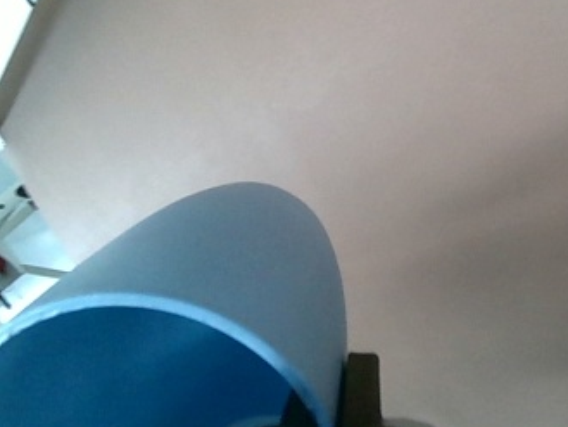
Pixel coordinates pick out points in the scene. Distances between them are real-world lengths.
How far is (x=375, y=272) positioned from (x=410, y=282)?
40mm

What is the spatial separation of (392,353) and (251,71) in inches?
12.23

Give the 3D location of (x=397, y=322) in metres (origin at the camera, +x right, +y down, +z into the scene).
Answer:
(0.111, 0.104, 0.645)

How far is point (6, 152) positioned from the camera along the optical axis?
49.43 inches

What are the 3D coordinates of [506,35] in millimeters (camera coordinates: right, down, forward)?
(141, -113, 401)

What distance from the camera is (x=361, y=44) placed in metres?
0.498

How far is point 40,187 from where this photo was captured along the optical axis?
1212 millimetres

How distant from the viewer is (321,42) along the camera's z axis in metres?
0.529

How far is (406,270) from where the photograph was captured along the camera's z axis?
0.596m

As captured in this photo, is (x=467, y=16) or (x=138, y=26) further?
(x=138, y=26)

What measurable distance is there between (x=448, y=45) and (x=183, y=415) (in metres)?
0.328

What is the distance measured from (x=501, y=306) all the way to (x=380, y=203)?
0.133 metres

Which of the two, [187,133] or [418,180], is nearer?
[418,180]

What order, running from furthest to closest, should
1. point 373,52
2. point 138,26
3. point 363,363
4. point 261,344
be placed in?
point 138,26, point 373,52, point 363,363, point 261,344

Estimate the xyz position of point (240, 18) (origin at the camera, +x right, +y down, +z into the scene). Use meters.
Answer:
(-0.037, -0.173, 0.590)

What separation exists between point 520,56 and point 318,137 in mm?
228

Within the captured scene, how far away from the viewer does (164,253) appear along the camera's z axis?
0.142 m

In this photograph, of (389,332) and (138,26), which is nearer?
(389,332)

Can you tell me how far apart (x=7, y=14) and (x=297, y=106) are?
559mm

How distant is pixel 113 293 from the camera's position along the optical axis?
12.4cm

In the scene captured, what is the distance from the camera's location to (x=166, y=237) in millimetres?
151

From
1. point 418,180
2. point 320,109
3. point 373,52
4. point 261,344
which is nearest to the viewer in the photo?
point 261,344

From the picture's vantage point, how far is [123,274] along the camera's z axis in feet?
0.433
